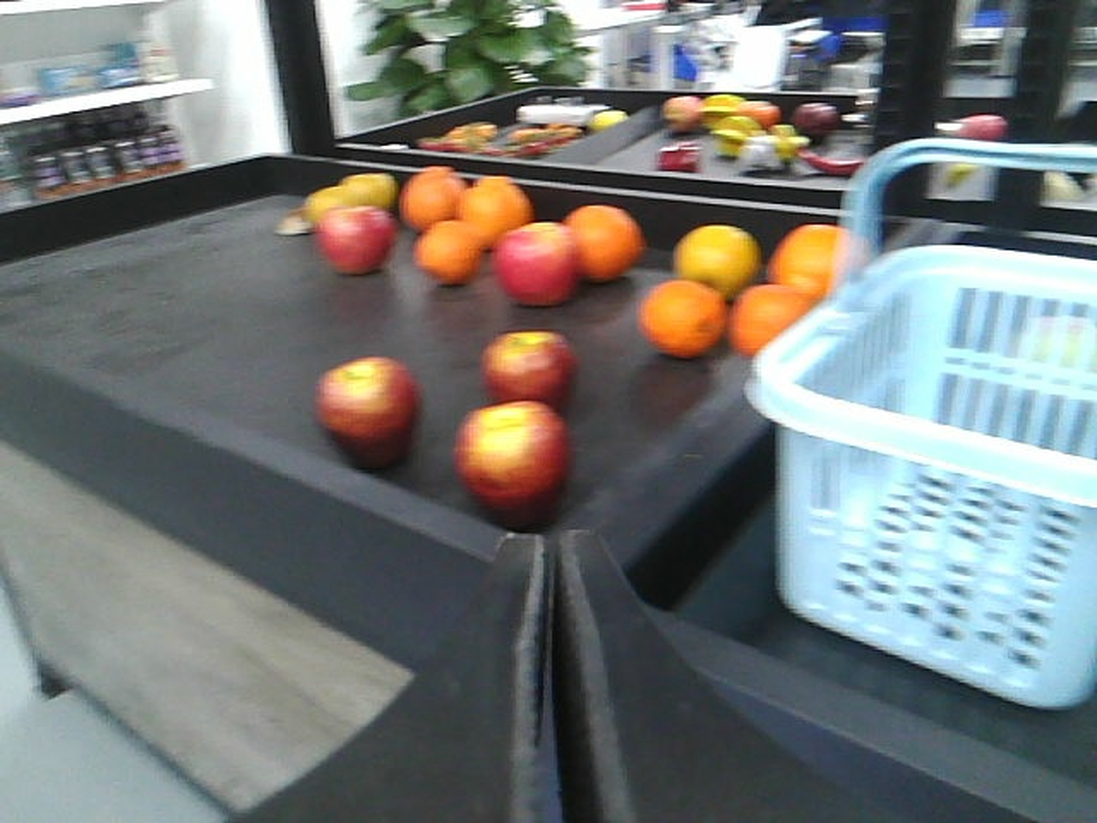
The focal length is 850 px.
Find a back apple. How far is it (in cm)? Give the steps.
Position in the image: (528, 367)
Edge pixels: (482, 363), (572, 371)
Size in the image = √((572 - 482)² + (371 - 363)²) = 90 px
Actual size ≈ 7.2 cm
Distance from the camera = focal length × actual size / size in the image = 850 × 7.2 / 90 = 68.0 cm
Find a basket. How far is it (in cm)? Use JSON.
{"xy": [935, 465], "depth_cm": 36.9}
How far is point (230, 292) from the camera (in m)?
1.07
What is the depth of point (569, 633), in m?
0.10
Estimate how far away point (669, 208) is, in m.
1.11
